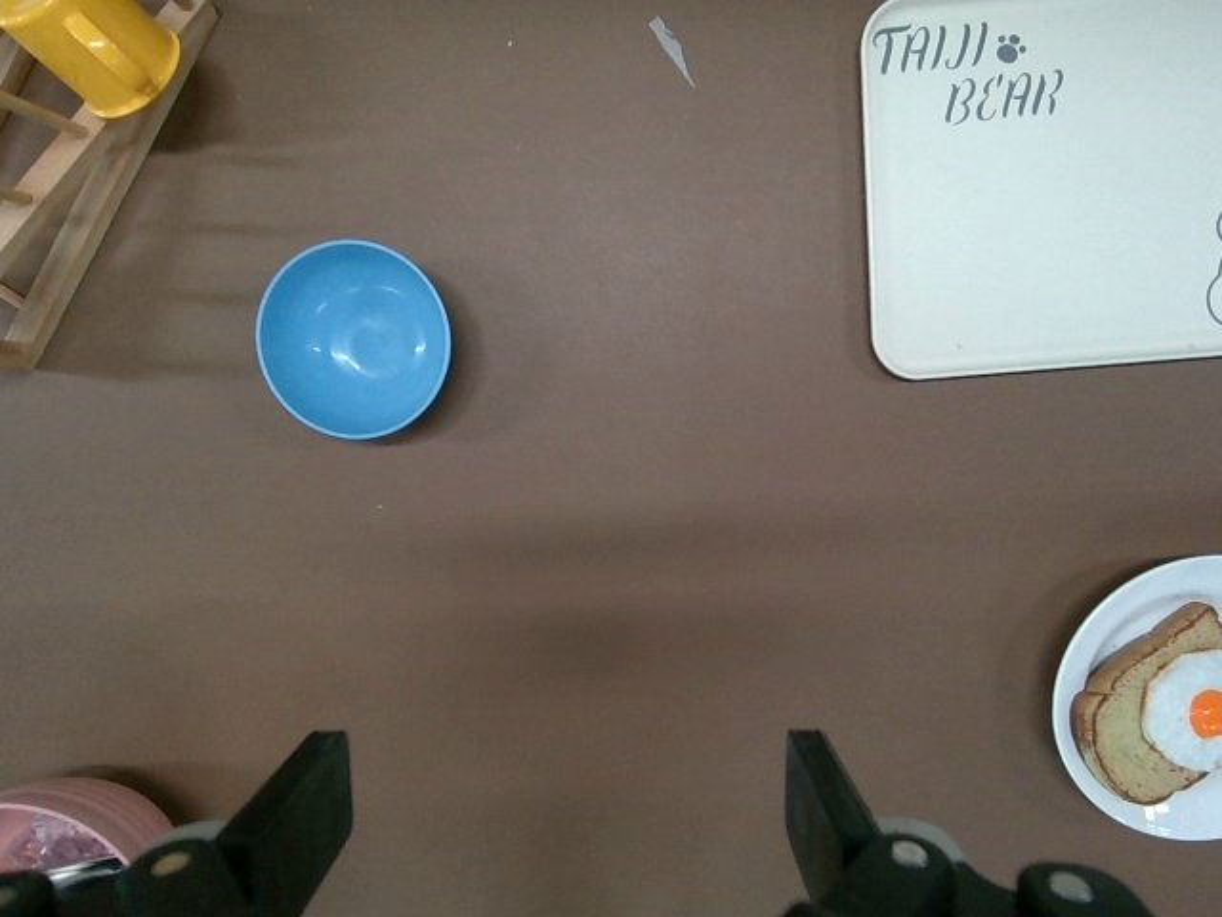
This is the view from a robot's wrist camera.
- in the image, relative to the blue bowl at [354, 325], is the egg left or right?
- Right
- From the viewpoint of the camera, is the blue bowl at [354, 325] to the right or left of the plate at [1190, 816]?
- Left
- In this gripper camera view, is the blue bowl at [354, 325] narrow enough to fit between fingers that open to 20 centimeters? (yes/no)
- Yes
- From the blue bowl at [354, 325], which vertical direction in the image leads to the plate at [1190, 816]? Say up or down.
- Down
- If the egg is your reference, is the blue bowl at [354, 325] up or down in this image?
- Up
